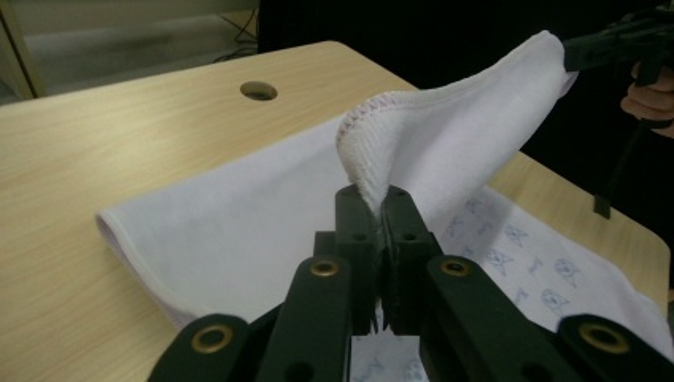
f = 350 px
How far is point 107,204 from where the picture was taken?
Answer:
About 11.3 inches.
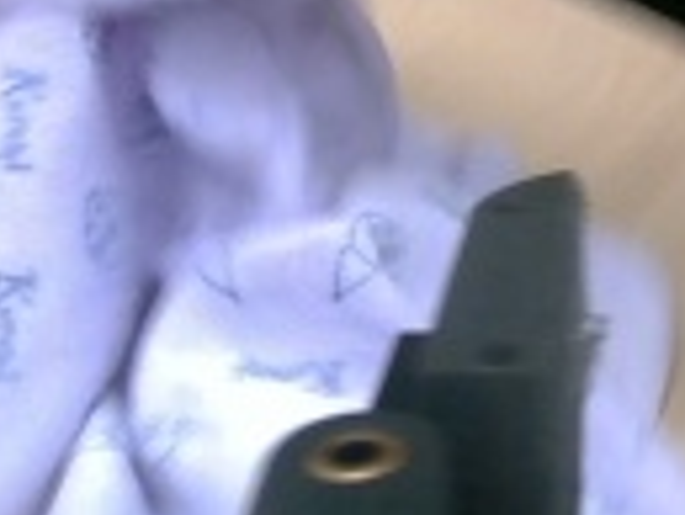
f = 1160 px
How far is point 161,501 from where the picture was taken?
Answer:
About 11.4 inches.
